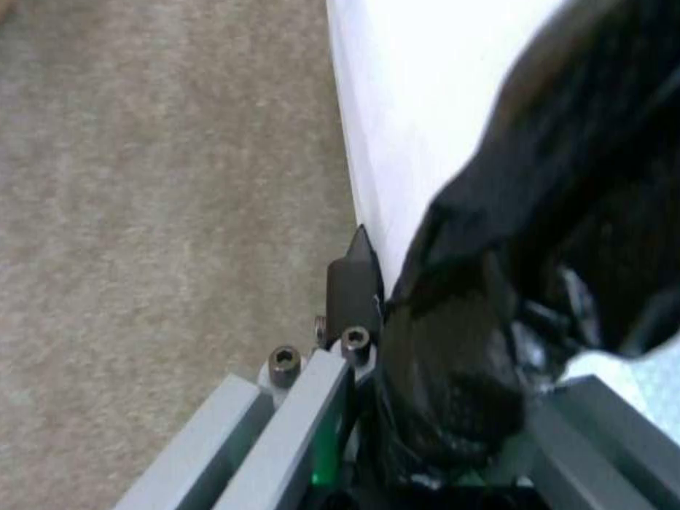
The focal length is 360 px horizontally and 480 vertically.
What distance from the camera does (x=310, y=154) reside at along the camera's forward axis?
289 millimetres

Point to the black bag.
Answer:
(547,245)

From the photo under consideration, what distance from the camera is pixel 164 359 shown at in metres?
0.249

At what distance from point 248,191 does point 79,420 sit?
158mm

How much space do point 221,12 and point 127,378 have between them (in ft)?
0.665

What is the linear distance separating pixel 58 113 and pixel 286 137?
0.145m

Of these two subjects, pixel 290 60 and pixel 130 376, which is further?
pixel 290 60

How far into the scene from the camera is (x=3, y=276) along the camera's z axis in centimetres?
20.8

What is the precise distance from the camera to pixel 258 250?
0.274 meters

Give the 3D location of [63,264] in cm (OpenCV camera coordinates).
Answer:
(-17.3, 0.5, 22.0)

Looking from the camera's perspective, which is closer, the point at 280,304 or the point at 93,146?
the point at 93,146

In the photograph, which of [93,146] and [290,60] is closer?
[93,146]

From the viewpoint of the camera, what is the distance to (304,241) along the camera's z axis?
29.2 centimetres

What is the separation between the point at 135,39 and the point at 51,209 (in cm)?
9.6

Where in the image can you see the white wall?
(401, 99)

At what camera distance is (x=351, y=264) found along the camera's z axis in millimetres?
126

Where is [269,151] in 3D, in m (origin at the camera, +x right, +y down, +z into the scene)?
(-0.055, -0.060, 0.274)

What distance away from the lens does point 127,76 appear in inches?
9.07

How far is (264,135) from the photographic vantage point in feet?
0.892
